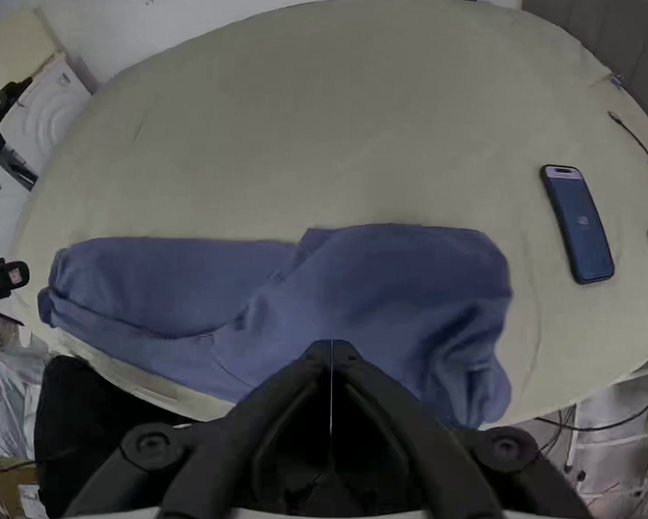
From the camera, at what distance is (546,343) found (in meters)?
0.167

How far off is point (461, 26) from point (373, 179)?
53.4 centimetres

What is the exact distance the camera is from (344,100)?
0.311m

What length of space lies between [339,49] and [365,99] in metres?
0.196

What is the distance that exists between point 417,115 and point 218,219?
0.280 metres

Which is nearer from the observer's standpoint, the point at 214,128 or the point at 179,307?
the point at 179,307

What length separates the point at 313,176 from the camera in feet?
0.894

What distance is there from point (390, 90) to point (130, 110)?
661 mm

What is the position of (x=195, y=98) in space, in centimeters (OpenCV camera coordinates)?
(-26.4, -31.4, 40.0)

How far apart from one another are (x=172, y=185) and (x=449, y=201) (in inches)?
14.14

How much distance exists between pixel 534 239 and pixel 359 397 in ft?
0.810

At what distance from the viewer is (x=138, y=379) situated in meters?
0.243

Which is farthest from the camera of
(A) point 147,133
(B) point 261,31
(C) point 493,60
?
(B) point 261,31

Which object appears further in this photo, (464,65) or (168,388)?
(464,65)

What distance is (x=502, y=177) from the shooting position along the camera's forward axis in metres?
0.228

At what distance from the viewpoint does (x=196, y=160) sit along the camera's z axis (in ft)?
1.060

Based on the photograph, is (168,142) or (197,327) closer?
(197,327)

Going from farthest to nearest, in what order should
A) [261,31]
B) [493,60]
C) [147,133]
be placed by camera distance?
[261,31] → [147,133] → [493,60]

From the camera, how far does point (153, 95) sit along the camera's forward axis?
472mm

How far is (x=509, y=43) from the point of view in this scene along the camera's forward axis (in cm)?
31.0

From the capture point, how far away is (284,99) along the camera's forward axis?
1.105 feet

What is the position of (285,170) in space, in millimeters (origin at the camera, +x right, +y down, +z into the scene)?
(-46, -102, 283)

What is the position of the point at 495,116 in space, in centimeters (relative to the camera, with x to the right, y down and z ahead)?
(23.3, -18.7, 25.5)
